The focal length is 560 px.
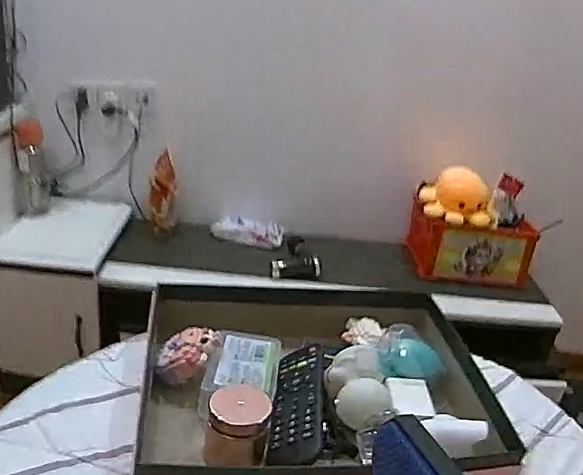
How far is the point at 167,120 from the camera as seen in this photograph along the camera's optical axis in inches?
58.49

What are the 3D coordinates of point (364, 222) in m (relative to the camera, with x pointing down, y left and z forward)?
(-0.044, -0.214, 1.622)

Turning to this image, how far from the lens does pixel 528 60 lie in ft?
4.79

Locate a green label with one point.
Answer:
(242, 359)

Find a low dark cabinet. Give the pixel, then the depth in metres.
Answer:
(332, 266), 1.457 metres

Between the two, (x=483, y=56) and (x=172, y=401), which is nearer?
(x=172, y=401)

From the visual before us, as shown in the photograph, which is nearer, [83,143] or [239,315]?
[239,315]

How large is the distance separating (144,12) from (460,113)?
90.7cm

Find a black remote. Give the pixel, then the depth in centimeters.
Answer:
(297, 404), 43.7 centimeters

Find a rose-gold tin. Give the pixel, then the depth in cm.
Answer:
[239, 421], 36.8 cm

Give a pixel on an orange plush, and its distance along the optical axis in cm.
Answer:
[460,189], 138.2 cm

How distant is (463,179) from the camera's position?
138.4 cm

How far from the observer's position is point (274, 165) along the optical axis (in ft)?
5.08

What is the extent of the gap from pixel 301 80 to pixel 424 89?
34.2cm

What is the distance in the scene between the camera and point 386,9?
4.583 feet

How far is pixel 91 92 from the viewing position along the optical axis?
143.2 cm

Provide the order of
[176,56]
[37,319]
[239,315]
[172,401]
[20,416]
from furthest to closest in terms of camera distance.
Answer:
[176,56]
[37,319]
[239,315]
[172,401]
[20,416]

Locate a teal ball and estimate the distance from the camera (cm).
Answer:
(406, 356), 49.9 cm

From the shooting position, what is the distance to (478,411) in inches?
17.40

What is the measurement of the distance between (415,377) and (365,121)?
111.8 centimetres

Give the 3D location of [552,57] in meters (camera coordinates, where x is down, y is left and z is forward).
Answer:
(-0.511, -0.795, 1.455)

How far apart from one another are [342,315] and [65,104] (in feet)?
3.92

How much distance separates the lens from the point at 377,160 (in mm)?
1557
